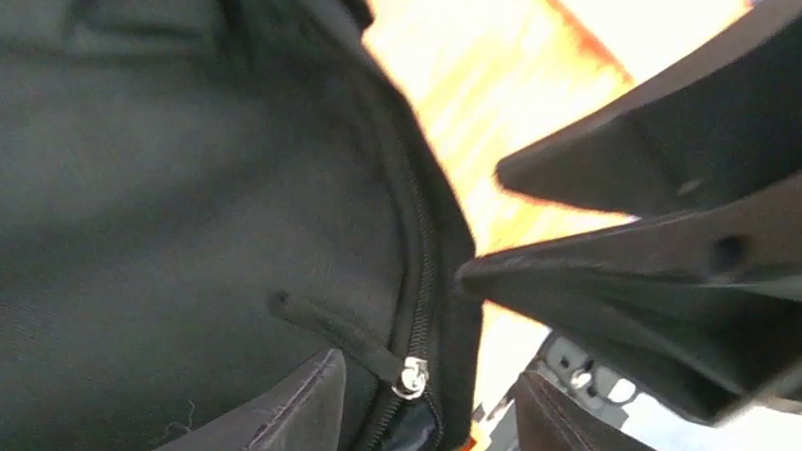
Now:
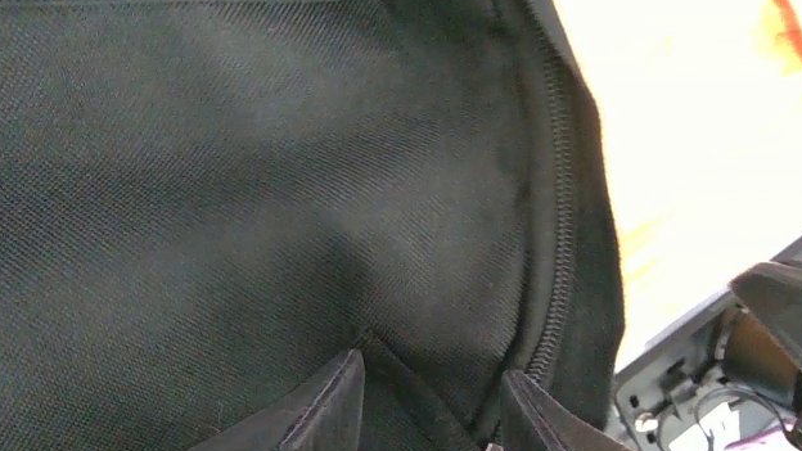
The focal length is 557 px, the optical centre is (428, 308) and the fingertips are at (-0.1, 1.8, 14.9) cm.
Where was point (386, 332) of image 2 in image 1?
[304, 290]
